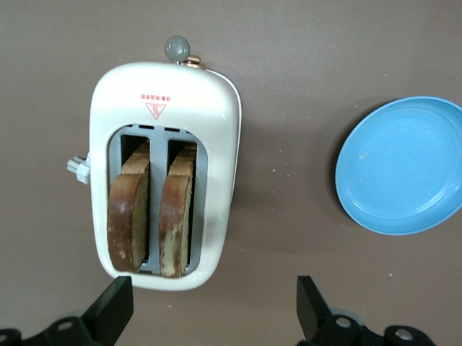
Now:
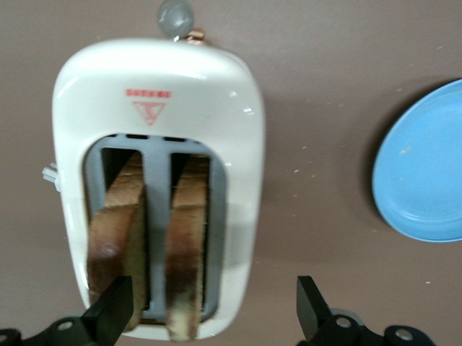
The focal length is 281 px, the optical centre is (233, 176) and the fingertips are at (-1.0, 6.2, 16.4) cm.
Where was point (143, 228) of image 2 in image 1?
[146, 194]
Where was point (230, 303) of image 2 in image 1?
[209, 260]
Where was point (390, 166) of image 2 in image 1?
[351, 168]
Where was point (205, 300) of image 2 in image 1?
[190, 256]
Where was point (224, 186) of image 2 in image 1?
[206, 164]
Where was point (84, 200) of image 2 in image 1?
[106, 171]
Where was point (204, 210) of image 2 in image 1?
[191, 181]
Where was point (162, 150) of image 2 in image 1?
[163, 137]
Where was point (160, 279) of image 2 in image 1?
[157, 237]
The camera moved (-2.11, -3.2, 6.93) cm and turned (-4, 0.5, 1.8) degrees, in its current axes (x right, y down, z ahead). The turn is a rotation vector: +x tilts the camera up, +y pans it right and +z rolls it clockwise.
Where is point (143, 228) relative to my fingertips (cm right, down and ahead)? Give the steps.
In image 1: (146, 194)
Lens distortion: small
Corrected for the turn = (146, 194) rotated by (4, -0.5, -1.8) degrees = (144, 177)
Disparity in y = 177 − 228 = -51 px
Pixels from centre = 177 − 176 = 1 px
Depth = (focal length × move down − pixels from centre × move ahead) ÷ disparity = (281 × (-3.2) − 1 × 6.93) ÷ (-51) = (-899.2 − 6.93) ÷ (-51) = -906.13 ÷ (-51) = 17.8 cm
Right of the camera = (x − centre x) × depth ÷ focal length = (143 − 233) × 17.8 ÷ 281 = -5.7 cm
Down from the camera = (y − centre y) × depth ÷ focal length = (228 − 176) × 17.8 ÷ 281 = 3.3 cm
From the fingertips = (right, down, depth) − fingertips = (-5.7, 3.3, 17.8) − (-1.0, 6.2, 16.4) = (-4.7, -2.9, 1.4) cm
Between the fingers? no
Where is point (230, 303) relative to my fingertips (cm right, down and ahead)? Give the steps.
In image 1: (209, 260)
Lens distortion: small
Corrected for the turn = (209, 260) rotated by (4, -0.5, -1.8) degrees = (209, 240)
Disparity in y = 240 − 303 = -63 px
Pixels from centre = 240 − 176 = 64 px
Depth = (focal length × move down − pixels from centre × move ahead) ÷ disparity = (281 × (-3.2) − 64 × 6.93) ÷ (-63) = (-899.2 − 443.52) ÷ (-63) = -1342.72 ÷ (-63) = 21.3 cm
Right of the camera ≈ -0.2 cm
Down from the camera ≈ 9.8 cm
From the fingertips = (right, down, depth) − fingertips = (-0.2, 9.8, 21.3) − (-1.0, 6.2, 16.4) = (0.8, 3.6, 4.9) cm
Between the fingers? no
